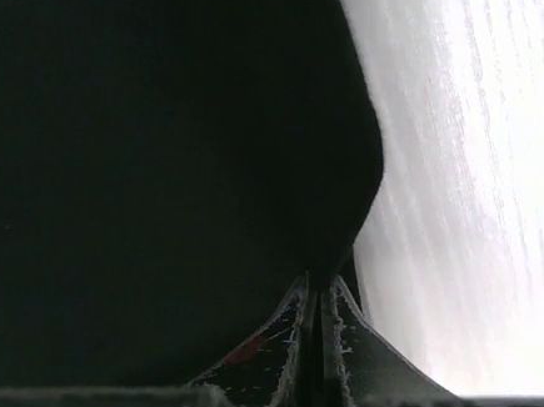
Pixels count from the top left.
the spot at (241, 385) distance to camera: 77 mm
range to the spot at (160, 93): 148 mm
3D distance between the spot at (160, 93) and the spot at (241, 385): 94 mm
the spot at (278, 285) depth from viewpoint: 162 mm
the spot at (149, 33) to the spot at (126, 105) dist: 20 mm
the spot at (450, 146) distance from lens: 144 mm
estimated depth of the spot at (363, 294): 164 mm
